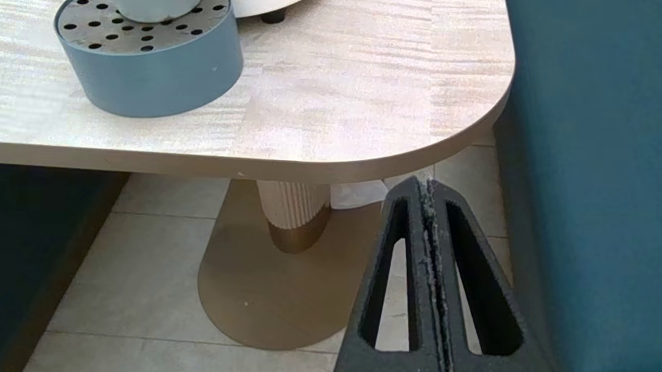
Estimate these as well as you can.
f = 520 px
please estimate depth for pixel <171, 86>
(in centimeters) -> 37 cm
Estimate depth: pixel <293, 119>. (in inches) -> 15 in
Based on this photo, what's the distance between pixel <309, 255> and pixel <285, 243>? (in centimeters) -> 6 cm
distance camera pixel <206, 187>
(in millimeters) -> 1366 mm
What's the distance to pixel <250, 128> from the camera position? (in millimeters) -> 366 mm
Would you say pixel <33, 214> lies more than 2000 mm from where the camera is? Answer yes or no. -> no
